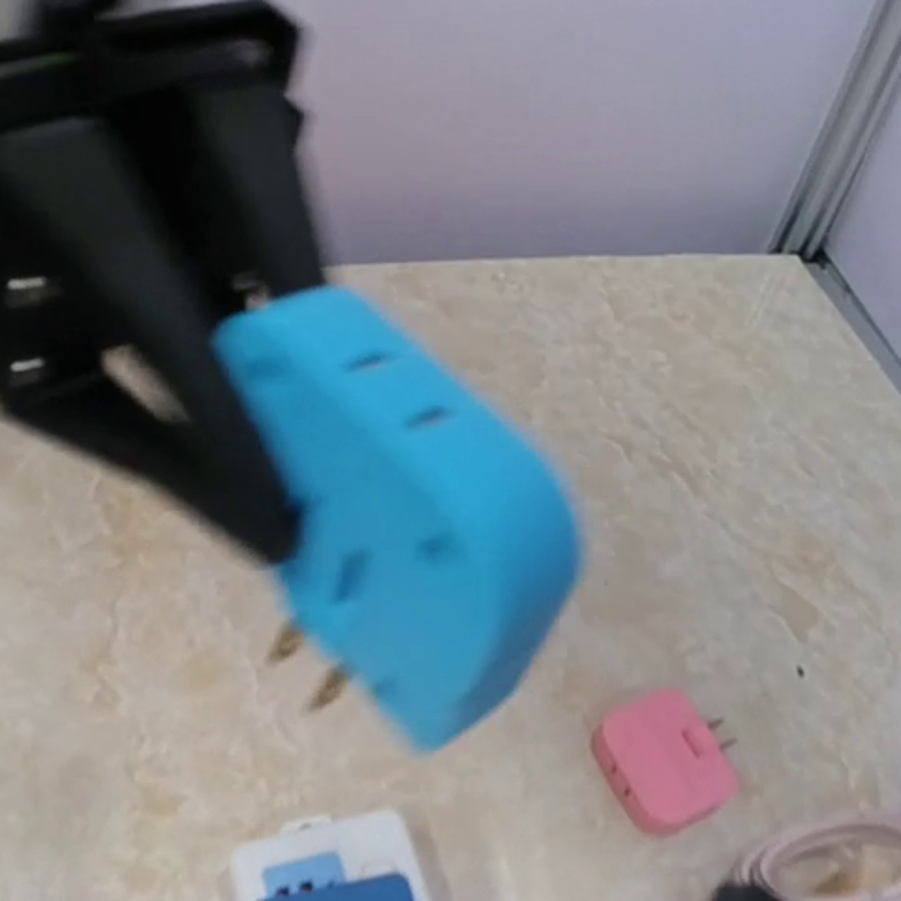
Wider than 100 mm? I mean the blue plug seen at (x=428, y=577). No
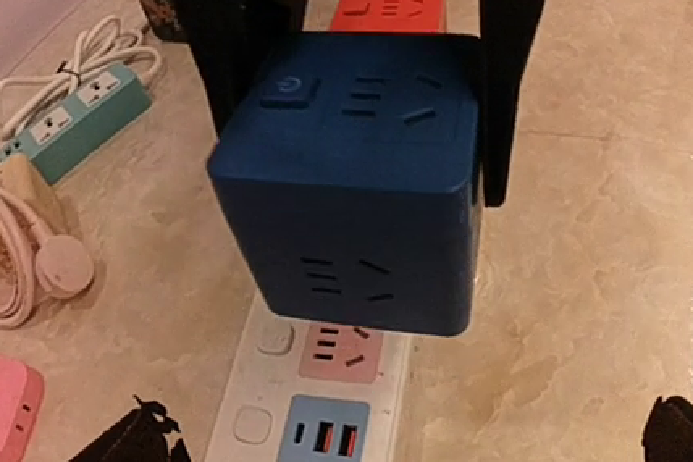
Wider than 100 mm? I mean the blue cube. No
